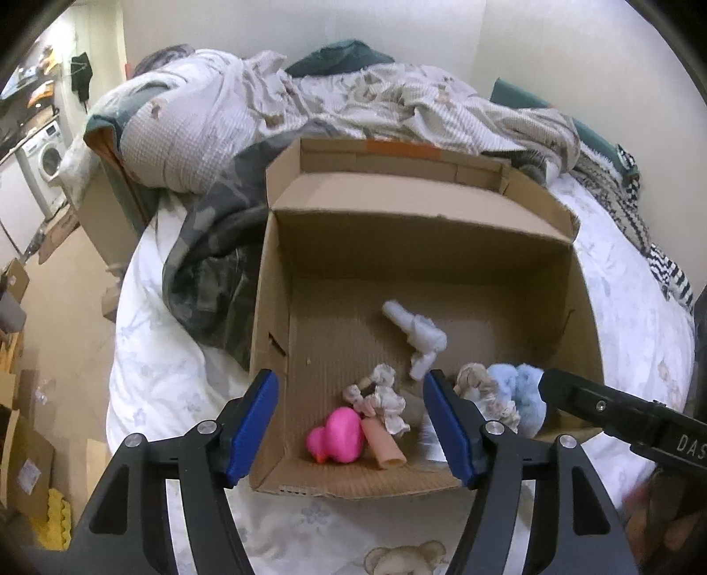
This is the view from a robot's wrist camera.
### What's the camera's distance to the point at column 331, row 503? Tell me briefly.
Looks like 179 mm.

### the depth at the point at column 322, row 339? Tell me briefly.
Somewhere near 252 mm.

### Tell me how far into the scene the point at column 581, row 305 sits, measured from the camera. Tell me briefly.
The point at column 581, row 305 sits about 188 mm away.

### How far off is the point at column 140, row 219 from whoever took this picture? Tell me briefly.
The point at column 140, row 219 sits about 376 mm away.

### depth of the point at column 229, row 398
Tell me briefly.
Close to 222 mm.

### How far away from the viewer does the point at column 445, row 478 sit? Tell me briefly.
Somewhere near 138 mm.

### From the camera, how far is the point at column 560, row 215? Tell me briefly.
215 mm, roughly.

